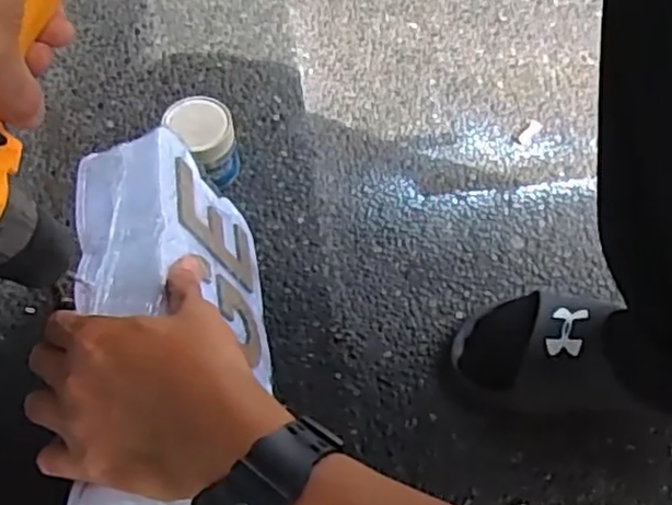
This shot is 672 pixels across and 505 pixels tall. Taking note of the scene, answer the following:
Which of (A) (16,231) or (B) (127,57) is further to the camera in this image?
(B) (127,57)

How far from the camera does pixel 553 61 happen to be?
929 mm

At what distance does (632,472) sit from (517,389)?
0.128 metres

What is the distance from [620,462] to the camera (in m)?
0.686

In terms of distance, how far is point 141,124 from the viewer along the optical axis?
0.760 meters

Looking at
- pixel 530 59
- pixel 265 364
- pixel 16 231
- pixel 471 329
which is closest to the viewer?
pixel 16 231

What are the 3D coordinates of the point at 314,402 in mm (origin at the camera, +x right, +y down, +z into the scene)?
(-18, 125, 621)

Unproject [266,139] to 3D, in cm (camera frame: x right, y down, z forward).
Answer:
(-7.1, -11.5, 75.3)

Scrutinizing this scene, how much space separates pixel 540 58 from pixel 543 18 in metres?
0.074

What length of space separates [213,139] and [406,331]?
26.8cm

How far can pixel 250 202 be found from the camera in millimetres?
710

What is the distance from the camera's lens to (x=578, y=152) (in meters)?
0.860

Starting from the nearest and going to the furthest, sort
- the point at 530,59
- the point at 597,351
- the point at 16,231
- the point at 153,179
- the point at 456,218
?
the point at 16,231, the point at 153,179, the point at 597,351, the point at 456,218, the point at 530,59

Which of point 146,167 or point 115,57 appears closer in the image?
point 146,167

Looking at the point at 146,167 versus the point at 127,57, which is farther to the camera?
the point at 127,57

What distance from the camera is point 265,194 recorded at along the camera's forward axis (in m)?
0.718

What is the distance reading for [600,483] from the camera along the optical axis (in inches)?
26.58

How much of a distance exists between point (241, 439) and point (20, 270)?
15.5 centimetres

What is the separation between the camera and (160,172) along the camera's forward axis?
48.4cm

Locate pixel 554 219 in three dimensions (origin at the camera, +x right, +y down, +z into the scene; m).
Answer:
(0.238, -0.036, 0.815)

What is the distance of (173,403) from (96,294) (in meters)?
0.128

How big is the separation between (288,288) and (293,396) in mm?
100

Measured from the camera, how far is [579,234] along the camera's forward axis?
0.806m
